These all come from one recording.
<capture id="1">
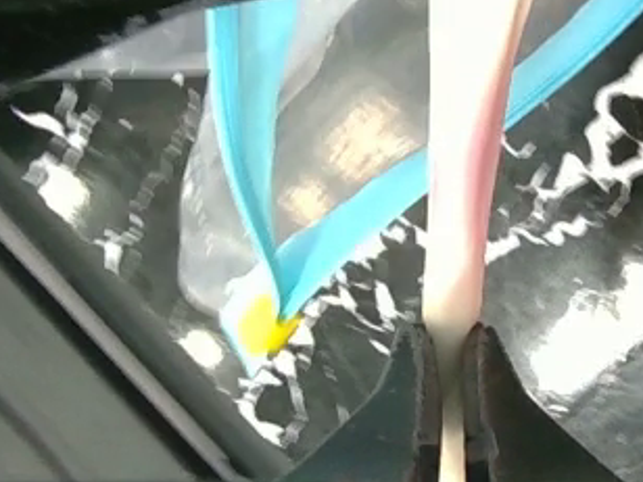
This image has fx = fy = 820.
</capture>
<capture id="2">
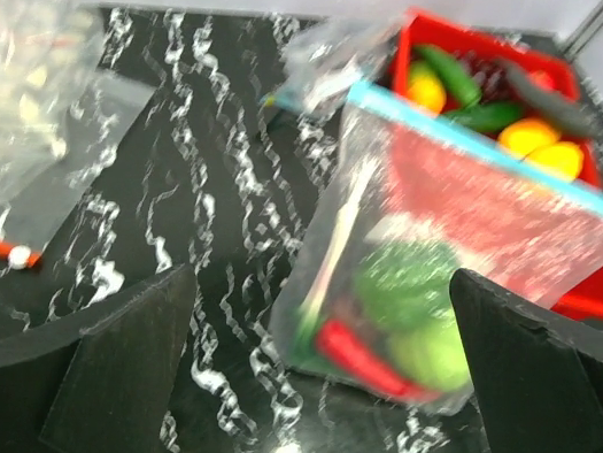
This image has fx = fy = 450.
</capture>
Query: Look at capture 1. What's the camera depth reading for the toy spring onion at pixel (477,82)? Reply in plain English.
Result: That's 123 millimetres.
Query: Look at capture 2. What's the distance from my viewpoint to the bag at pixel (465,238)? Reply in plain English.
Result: Maybe 356 millimetres.
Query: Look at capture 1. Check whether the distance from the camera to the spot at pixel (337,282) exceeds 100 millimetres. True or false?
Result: True.
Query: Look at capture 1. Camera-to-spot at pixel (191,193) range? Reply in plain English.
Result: Around 312 millimetres.
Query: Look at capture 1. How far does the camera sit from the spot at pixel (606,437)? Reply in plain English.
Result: 254 millimetres.
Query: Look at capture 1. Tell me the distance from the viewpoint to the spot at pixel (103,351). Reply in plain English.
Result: 351 millimetres, roughly.
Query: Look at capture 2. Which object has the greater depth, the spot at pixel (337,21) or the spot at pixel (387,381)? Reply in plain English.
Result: The more distant is the spot at pixel (337,21).
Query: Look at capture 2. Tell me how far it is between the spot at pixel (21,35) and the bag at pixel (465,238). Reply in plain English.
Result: Close to 498 millimetres.
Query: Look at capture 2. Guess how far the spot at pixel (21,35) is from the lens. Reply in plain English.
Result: 487 millimetres or so.
